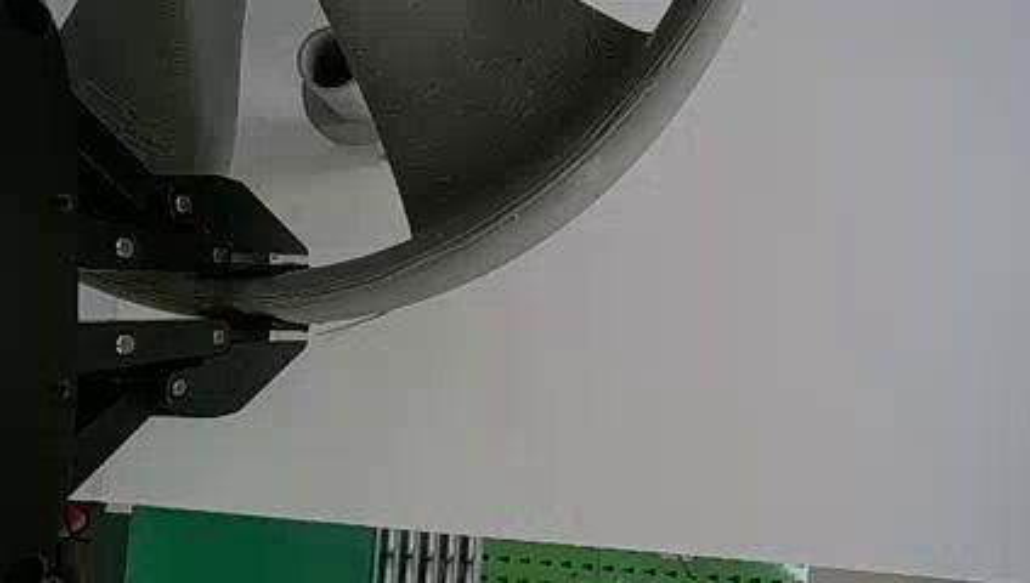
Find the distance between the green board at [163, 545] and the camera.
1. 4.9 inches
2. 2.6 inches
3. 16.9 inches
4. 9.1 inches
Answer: 3
